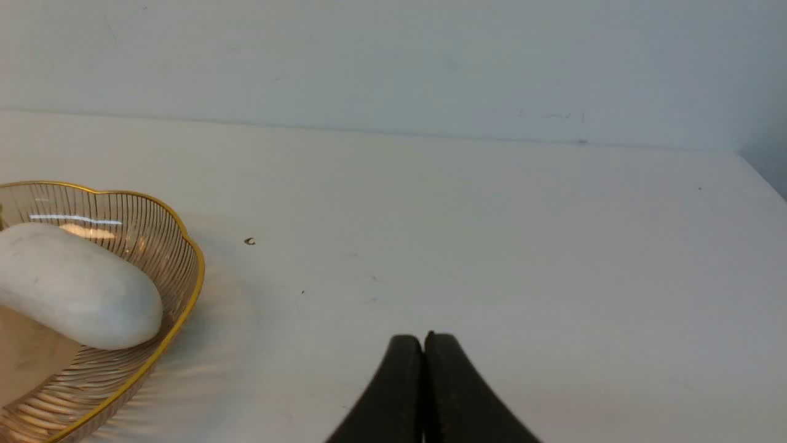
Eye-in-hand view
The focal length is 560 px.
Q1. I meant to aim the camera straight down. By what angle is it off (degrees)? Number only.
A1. 57

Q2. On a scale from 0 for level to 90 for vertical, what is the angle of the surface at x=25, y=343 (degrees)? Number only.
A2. 2

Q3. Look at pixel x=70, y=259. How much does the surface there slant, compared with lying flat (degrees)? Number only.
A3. 7

